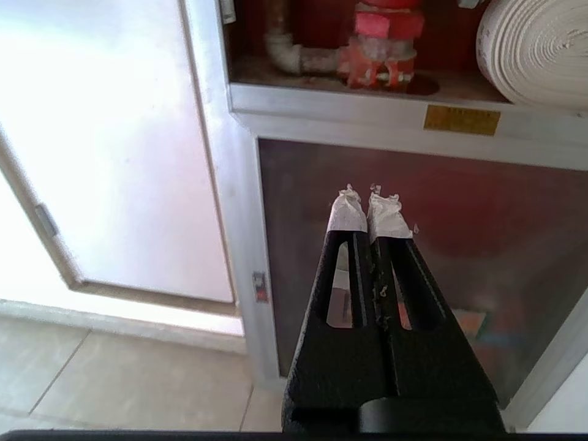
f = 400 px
Which has the lower depth value, the cabinet near x=367, y=101 or point x=229, y=152?
The cabinet near x=367, y=101

Which has the lower depth value, point x=528, y=21 or point x=162, y=223?
Point x=528, y=21

Which has the lower depth value, point x=40, y=312 or point x=106, y=218?
Point x=106, y=218

Which has the lower depth value, point x=465, y=288 or point x=277, y=358?
Point x=465, y=288

Measure point x=229, y=152 to the cabinet near x=367, y=101, straight line. Give it in meters.
0.228 meters

Between point x=465, y=288 and point x=277, y=358, what's the distance? Give it in meters.
0.493 meters

